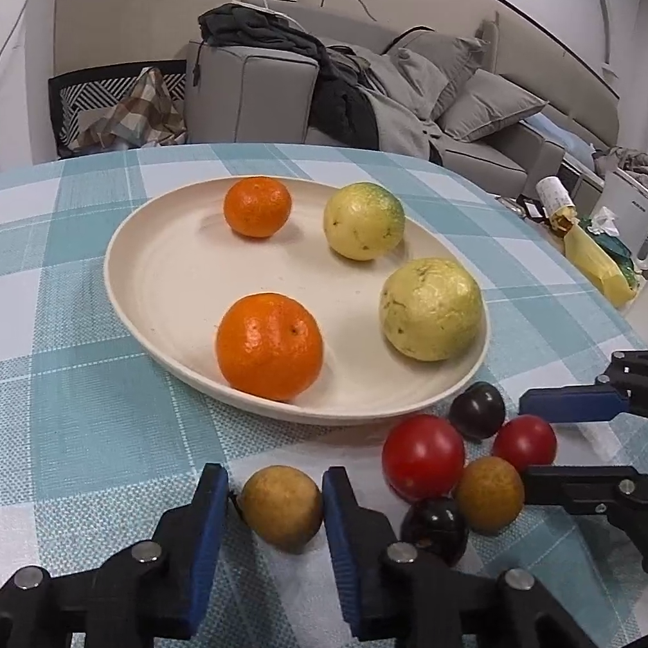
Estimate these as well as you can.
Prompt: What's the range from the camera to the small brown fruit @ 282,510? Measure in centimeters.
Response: The small brown fruit @ 282,510 sits about 10.8cm away.

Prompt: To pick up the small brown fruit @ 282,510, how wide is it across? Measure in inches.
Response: Just about 1.0in.

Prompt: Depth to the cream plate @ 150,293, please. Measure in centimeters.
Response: It's about 18.4cm away.

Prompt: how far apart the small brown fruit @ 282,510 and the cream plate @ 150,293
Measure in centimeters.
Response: Approximately 12.6cm.

